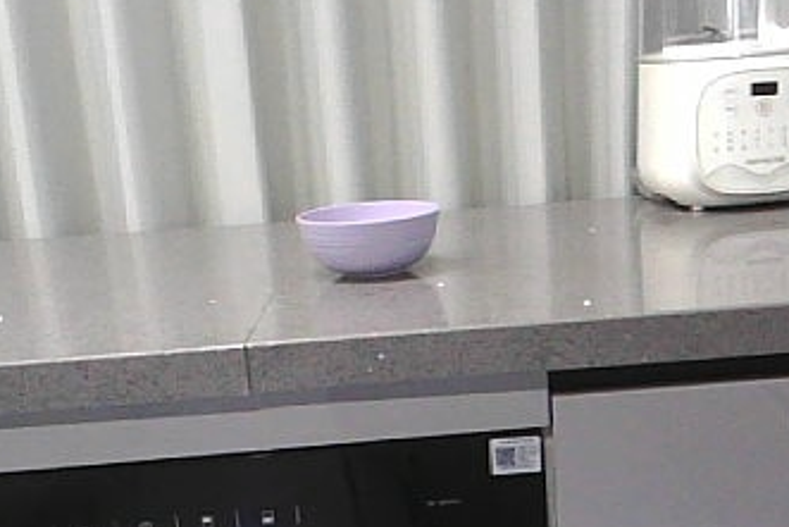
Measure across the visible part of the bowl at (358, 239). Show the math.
Physical size ~ 11.6 cm
Edge pixels: (303, 239), (432, 239)
Apparent size = 432 - 303 = 129 px
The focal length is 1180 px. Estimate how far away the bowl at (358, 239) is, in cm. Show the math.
Depth = focal length * physical size / apparent size = 1180 * 11.6 / 129 = 106.1 cm
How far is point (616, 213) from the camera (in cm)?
133.4
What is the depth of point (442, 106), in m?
1.448
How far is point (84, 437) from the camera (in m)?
0.894
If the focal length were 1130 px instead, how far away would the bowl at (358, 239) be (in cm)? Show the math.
Depth = focal length * physical size / apparent size = 1130 * 11.6 / 129 = 101.6 cm
